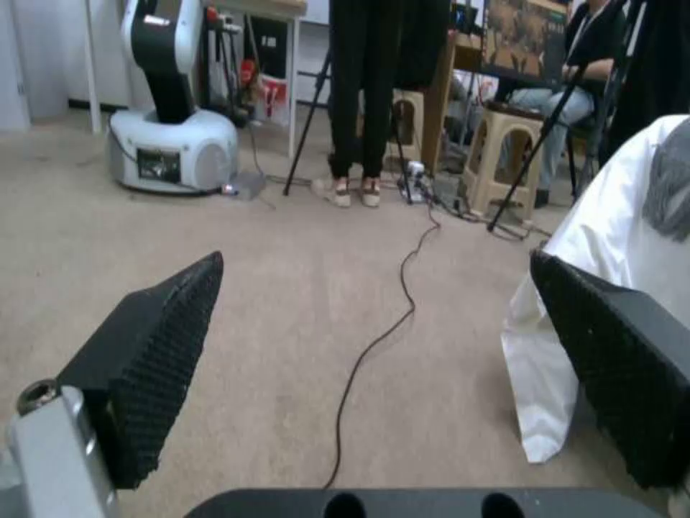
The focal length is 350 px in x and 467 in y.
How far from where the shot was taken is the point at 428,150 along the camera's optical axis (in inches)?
105.72

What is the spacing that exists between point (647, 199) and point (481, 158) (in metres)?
1.415

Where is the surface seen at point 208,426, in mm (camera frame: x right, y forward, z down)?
(-280, 697, 251)

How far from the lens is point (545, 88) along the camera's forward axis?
1869 mm

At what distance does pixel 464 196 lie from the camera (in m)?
2.156

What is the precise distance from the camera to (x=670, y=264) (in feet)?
1.913

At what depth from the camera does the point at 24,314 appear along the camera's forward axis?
85.5 centimetres

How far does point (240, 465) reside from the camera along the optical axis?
0.646 meters

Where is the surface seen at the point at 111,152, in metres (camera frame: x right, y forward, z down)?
(-1.059, 1.545, -0.362)

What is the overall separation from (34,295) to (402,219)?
1447mm

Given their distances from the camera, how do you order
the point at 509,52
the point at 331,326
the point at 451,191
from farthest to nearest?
the point at 451,191 > the point at 509,52 > the point at 331,326

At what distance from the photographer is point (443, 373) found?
930 millimetres

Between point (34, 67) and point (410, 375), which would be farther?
point (34, 67)

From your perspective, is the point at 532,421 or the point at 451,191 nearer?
the point at 532,421

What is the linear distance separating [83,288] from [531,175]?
2.149m

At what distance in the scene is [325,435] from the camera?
725 mm

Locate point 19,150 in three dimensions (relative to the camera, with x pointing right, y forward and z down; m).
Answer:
(-1.674, 1.752, -0.421)

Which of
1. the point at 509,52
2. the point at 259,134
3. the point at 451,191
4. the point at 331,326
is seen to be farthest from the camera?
the point at 259,134

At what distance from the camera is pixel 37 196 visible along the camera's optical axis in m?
1.382

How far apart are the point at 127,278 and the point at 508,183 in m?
1.939

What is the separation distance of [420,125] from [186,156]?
1591mm

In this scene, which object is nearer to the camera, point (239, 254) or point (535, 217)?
point (239, 254)

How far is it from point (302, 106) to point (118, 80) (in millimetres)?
1621
